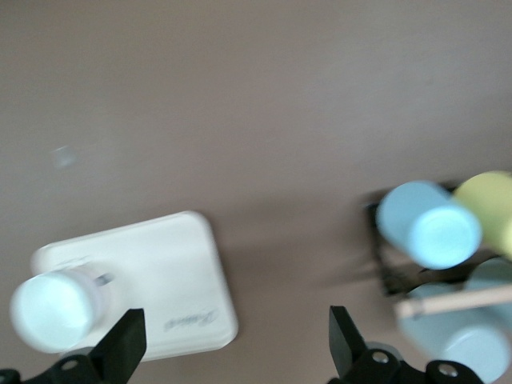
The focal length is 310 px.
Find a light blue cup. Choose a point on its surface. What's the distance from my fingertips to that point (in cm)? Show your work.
Where the fingertips would meet: at (239, 312), depth ~ 16.4 cm
Light blue cup: at (420, 219), depth ~ 27.4 cm
Forward = object depth - fingertip depth = 27.4 - 16.4 = 11.0 cm
Right of the fingertips ~ 15.4 cm
Down from the fingertips ~ -4.1 cm
Distance = sqrt(forward**2 + right**2 + down**2) = sqrt(11.0**2 + 15.4**2 + (-4.1)**2) = 19.4 cm
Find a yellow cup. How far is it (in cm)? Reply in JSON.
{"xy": [486, 194], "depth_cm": 30.1}
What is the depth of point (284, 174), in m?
0.440
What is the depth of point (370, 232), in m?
0.432
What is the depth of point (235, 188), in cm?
45.3
